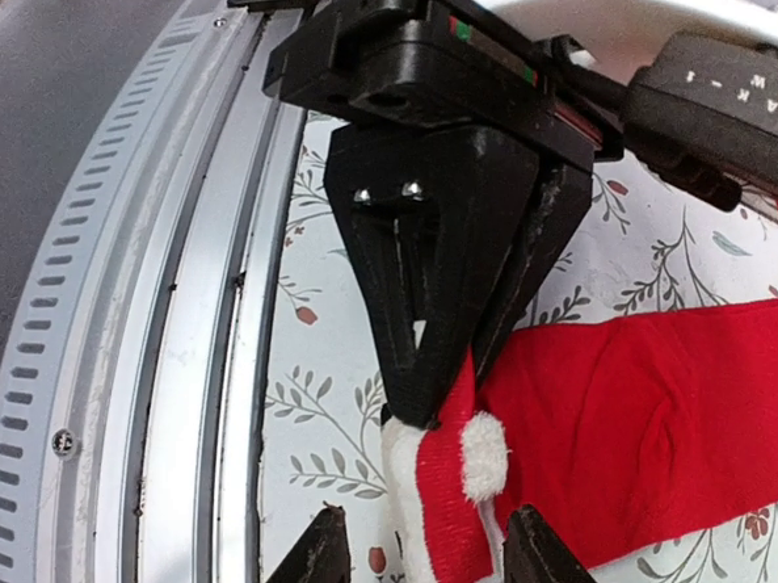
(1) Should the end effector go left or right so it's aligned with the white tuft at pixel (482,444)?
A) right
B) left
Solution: A) right
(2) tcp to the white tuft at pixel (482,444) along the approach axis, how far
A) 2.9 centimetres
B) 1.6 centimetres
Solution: B) 1.6 centimetres
